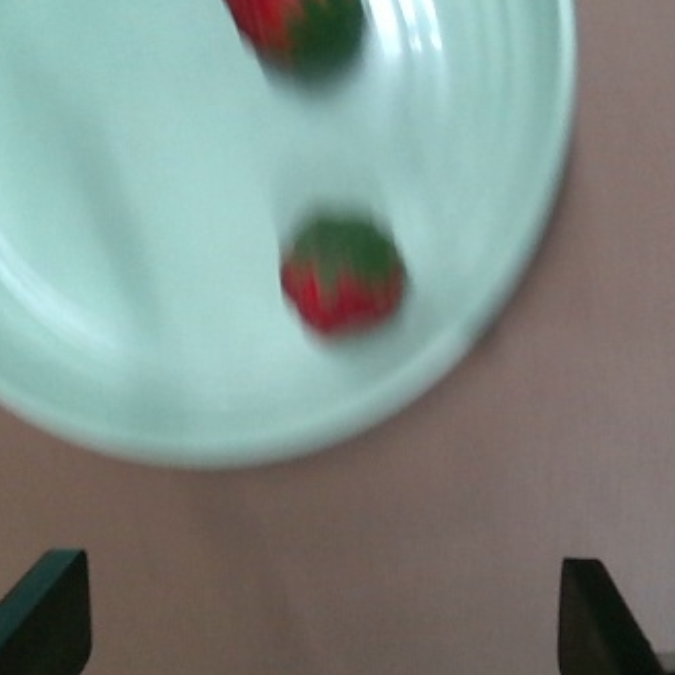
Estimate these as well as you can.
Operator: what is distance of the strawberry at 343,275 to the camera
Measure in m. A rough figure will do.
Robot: 0.20 m.
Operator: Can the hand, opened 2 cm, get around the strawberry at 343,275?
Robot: No.
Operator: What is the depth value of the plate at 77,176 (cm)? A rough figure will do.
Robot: 23 cm.
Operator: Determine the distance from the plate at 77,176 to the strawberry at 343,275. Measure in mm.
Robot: 86 mm.
